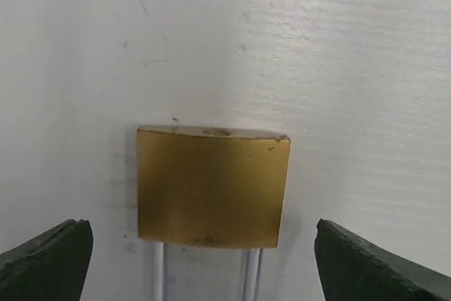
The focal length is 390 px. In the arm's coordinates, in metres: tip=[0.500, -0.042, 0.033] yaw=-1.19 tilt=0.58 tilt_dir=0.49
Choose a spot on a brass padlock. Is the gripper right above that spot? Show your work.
Brass padlock: at (210, 182)
Spot straight below the gripper: (201, 230)
Error right in the picture ≈ 0.003 m
Error up in the picture ≈ 0.019 m
Picture right, in the arm's axes = (cos(yaw), sin(yaw)) = (cos(-1.19), sin(-1.19)) = (0.372, -0.928)
Picture up, in the arm's axes = (-sin(yaw), cos(yaw)) = (0.928, 0.372)
Move = error right * picture right + error up * picture up = 0.003 * (0.372, -0.928) + 0.019 * (0.928, 0.372) = (0.019, 0.004) m
New position = tip + move = (0.500, -0.042) + (0.019, 0.004) = (0.519, -0.038) m
Length of the move = sqrt(0.019^2 + 0.004^2) = 0.019 m
Lined up (within 0.02 m)? 0.019 < 0.02, so yes
